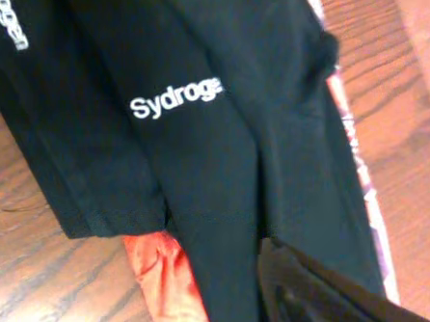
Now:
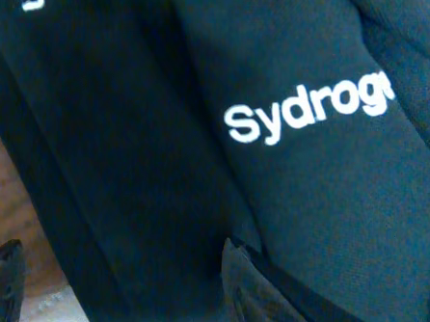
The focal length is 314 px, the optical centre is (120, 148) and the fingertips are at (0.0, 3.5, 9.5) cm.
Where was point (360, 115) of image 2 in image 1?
[200, 101]
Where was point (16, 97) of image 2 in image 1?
[15, 98]
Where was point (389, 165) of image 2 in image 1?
[219, 129]
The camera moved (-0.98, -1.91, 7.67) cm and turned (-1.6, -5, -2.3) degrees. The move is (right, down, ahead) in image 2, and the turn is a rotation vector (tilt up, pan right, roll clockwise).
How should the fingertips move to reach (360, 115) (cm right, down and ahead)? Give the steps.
Match in image 1: (200, 101)
Lens distortion: small
With the camera's turn undone = (200, 101) rotated by (1.6, 5, 2.3) degrees = (232, 95)
Shift in x = 232 − 360 = -128 px
Pixels from centre = 232 − 120 = 112 px
Depth = (focal length × move right − pixels from centre × move ahead) / shift = (314 × (-0.98) − 112 × 7.67) / (-128) = (-307.72 − 859.04) / (-128) = -1166.76 / (-128) = 9.1 cm
Right of the camera = (x − centre x) × depth / focal length = (360 − 120) × 9.1 / 314 = 7.0 cm
Down from the camera = (y − centre y) × depth / focal length = (115 − 148) × 9.1 / 314 = -1.0 cm
Offset = (right, down, depth) − fingertips = (7.0, -1.0, 9.1) − (0.0, 3.5, 9.5) = (7.0, -4.5, -0.4) cm
Between the fingers? no
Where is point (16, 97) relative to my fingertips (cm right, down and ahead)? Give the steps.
Match in image 1: (15, 98)
Lens distortion: small, but the parallax is too slight for a reliable depth
Depth ≈ 9.5 cm
Right of the camera = (x − centre x) × depth / focal length = (16 − 120) × 9.5 / 314 = -3.1 cm
Down from the camera = (y − centre y) × depth / focal length = (97 − 148) × 9.5 / 314 = -1.5 cm
Offset = (right, down, depth) − fingertips = (-3.1, -1.5, 9.5) − (0.0, 3.5, 9.5) = (-3.1, -5.0, 0.0) cm
Between the fingers? no
